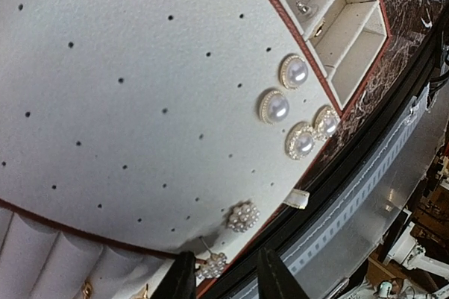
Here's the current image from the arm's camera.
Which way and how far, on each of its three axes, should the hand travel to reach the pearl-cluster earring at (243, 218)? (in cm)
right 0.6 centimeters; up 1.5 centimeters; forward 1.0 centimeters

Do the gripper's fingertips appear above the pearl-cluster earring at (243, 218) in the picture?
no

